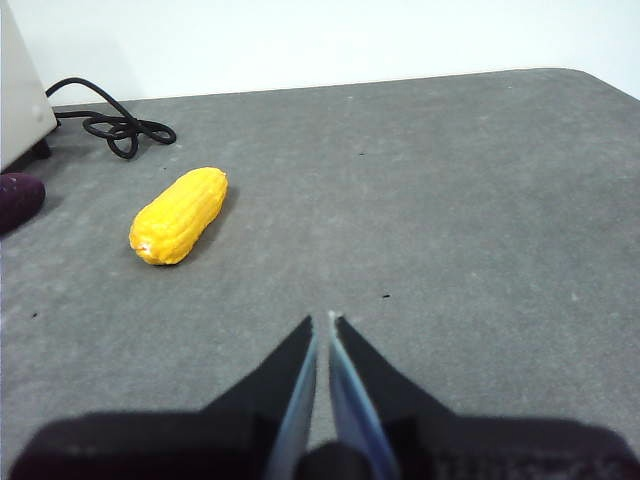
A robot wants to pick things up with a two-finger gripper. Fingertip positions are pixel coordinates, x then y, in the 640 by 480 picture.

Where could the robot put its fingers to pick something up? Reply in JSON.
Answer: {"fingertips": [[125, 244], [213, 250]]}

